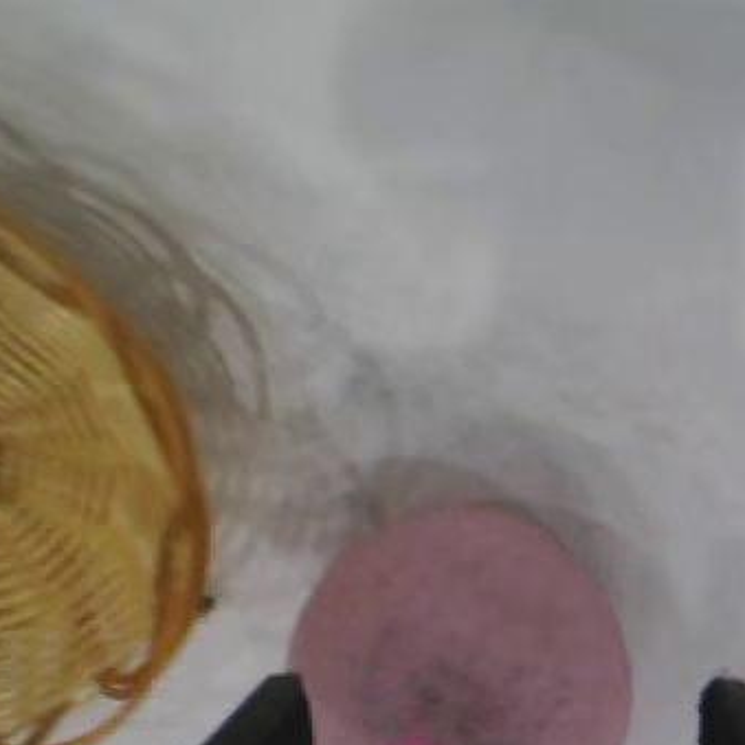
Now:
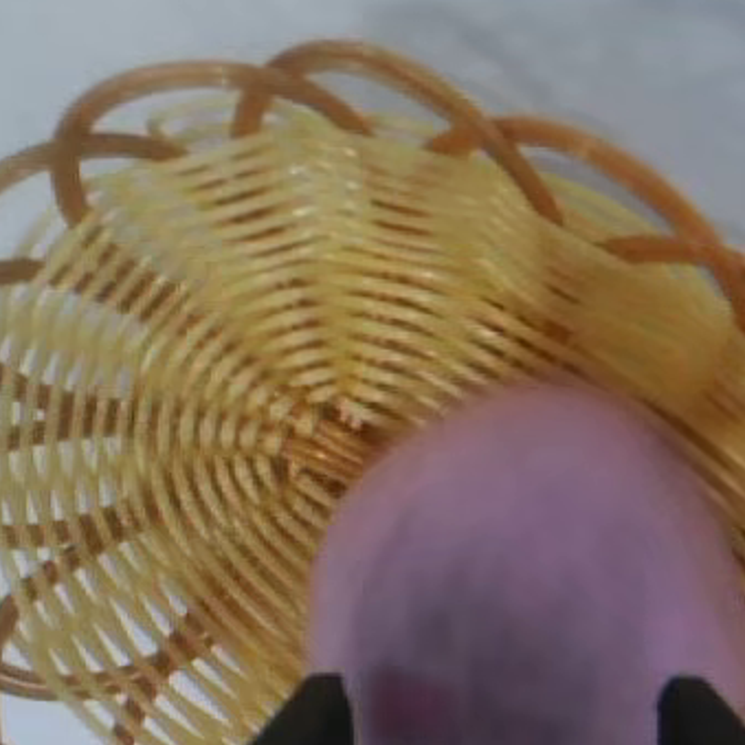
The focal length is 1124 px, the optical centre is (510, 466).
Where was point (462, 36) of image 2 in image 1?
out of view
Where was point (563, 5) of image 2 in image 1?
out of view
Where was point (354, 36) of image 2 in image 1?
out of view
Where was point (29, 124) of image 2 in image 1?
out of view
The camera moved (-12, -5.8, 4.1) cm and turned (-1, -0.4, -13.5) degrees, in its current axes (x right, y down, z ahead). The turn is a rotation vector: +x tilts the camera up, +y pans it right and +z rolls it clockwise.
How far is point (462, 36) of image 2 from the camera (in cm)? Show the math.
Match in image 1: out of view, so can't triangulate
Depth by eye ~ 17.8 cm
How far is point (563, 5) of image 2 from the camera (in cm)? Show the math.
Match in image 1: out of view, so can't triangulate
Depth by eye ~ 17.5 cm
